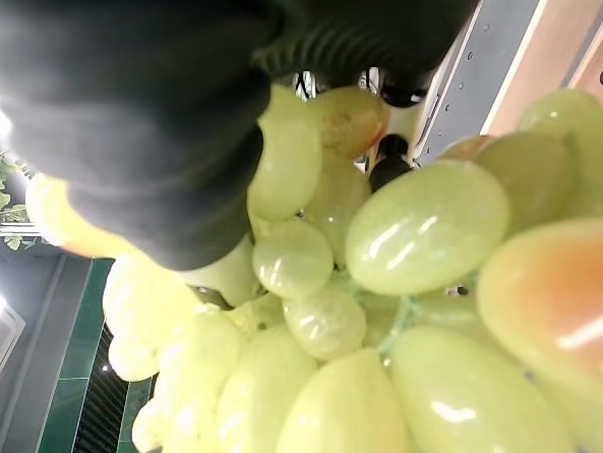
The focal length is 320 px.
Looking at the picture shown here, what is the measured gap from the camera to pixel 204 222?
0.196 ft

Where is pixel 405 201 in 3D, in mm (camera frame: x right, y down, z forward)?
(22, -5, 70)

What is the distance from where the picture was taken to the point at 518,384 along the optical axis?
0.067 m

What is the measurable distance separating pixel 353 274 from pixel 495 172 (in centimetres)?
4.0

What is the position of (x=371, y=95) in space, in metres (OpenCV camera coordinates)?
(0.020, -0.038, 0.098)

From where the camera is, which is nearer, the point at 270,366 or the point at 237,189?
the point at 237,189

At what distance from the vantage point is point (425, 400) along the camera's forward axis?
68 millimetres

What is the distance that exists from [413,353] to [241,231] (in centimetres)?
4.8

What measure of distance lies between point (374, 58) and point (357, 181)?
3.1cm

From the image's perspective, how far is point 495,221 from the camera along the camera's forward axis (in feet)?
0.217

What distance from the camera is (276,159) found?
0.253 feet

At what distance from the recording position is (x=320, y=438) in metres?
0.063

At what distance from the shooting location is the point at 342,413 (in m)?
0.065

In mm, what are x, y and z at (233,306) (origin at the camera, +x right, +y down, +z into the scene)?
(-19, 23, 88)

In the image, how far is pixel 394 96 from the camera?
9.7 cm

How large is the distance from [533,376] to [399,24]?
0.075m

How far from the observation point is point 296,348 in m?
0.083

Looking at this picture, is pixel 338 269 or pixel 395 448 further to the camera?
pixel 338 269

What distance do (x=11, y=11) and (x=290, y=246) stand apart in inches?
2.44

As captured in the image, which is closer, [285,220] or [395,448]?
[395,448]

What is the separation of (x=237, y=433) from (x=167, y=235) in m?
0.052
